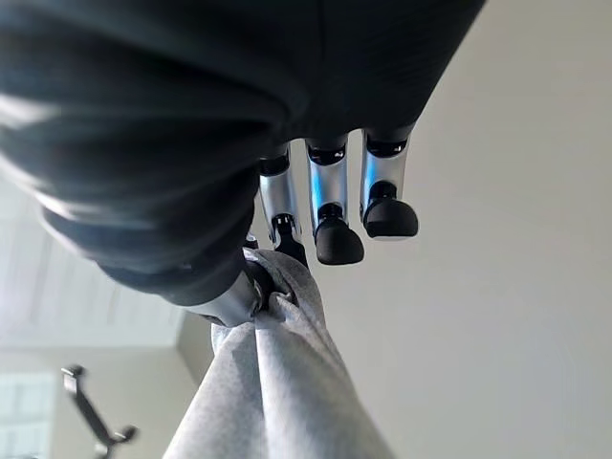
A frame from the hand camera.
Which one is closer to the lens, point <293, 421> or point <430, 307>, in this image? point <293, 421>
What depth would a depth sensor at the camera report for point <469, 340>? 19.8 inches
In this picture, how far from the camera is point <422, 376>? 22.0 inches
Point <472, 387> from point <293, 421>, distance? 21.5 inches
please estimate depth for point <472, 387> 19.4 inches
